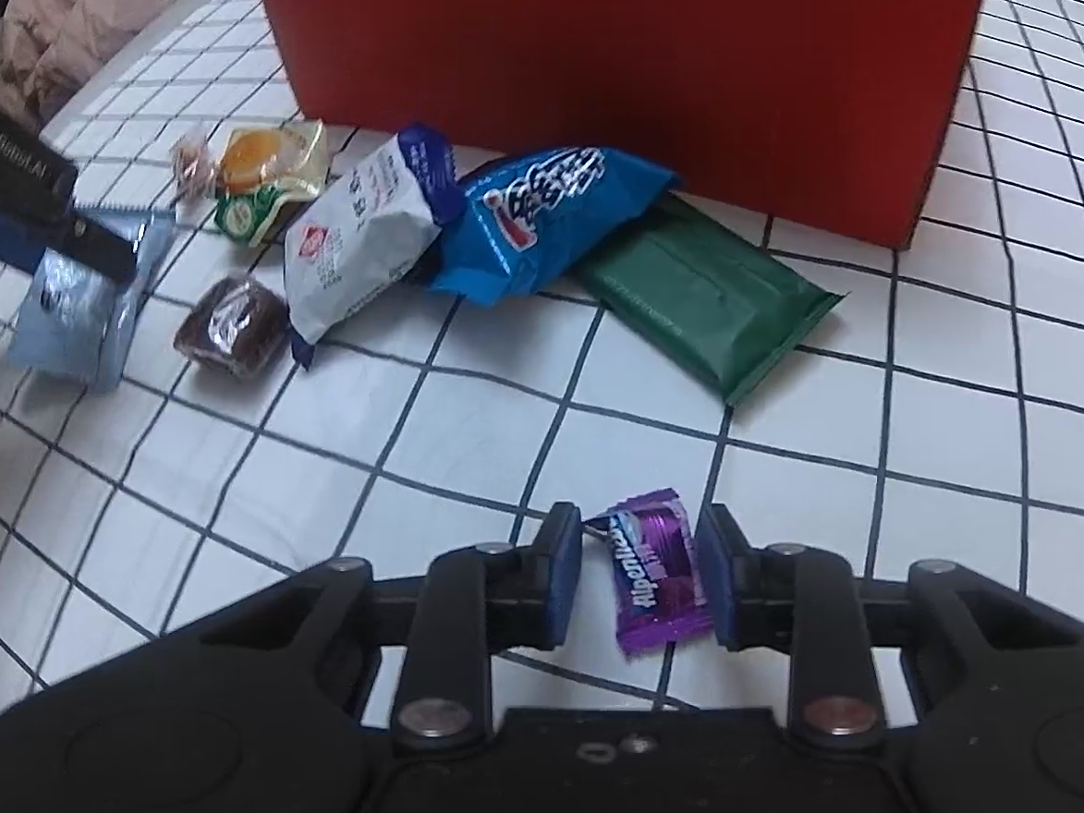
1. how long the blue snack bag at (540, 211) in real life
Approximately 7.3 cm.
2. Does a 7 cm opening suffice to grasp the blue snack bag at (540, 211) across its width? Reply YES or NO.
YES
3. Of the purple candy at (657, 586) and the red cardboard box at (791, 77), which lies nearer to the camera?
The purple candy sits closer.
